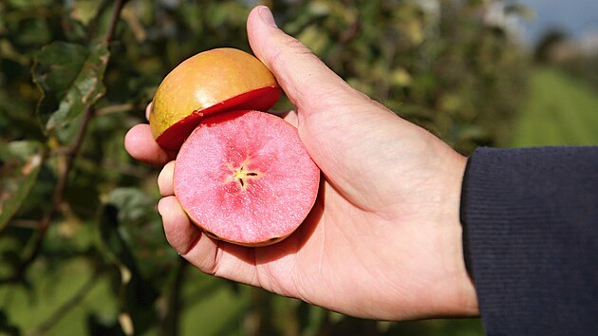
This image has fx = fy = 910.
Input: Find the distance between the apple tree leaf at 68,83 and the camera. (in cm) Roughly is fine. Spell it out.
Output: fifty centimetres
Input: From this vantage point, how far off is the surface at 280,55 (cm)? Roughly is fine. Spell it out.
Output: fifty-two centimetres
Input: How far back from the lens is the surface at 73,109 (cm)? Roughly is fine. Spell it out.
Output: fifty centimetres
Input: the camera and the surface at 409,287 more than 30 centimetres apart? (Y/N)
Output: Y
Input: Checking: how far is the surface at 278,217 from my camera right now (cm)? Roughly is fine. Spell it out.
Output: fifty-two centimetres
